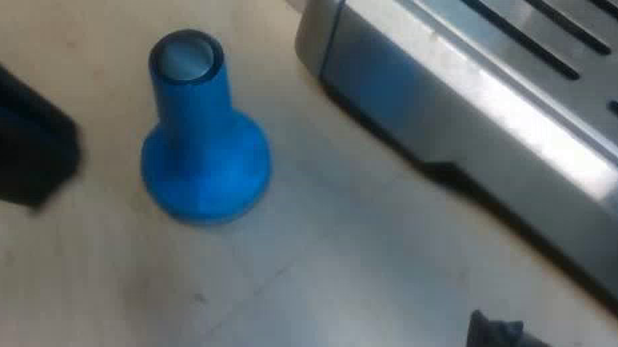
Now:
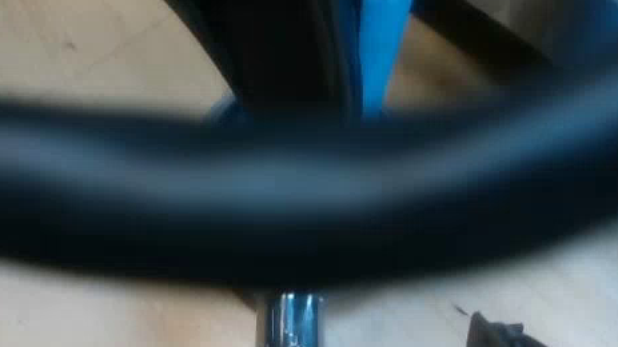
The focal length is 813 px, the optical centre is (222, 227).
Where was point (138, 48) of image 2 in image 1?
[267, 295]
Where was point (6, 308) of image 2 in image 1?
out of view
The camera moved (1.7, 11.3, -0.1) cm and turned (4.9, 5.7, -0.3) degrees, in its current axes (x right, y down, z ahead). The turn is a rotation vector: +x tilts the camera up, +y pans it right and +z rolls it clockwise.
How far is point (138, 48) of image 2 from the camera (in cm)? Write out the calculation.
In image 1: (267, 295)
Lens distortion: small
With the camera's turn undone = (267, 295) rotated by (-4.9, -5.7, 0.3) degrees = (186, 366)
Disparity in y = 366 - 48 = 318 px
Pixels from centre = 366 - 227 = 139 px
Depth = (focal length * move down - pixels from centre * move ahead) / disparity = (813 * 11.3 - 139 * (-0.1)) / 318 = (9186.9 - (-13.9)) / 318 = 9200.8 / 318 = 28.9 cm
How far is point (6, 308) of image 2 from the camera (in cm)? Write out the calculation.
In image 1: out of view, so can't triangulate
Estimated depth: about 23.3 cm
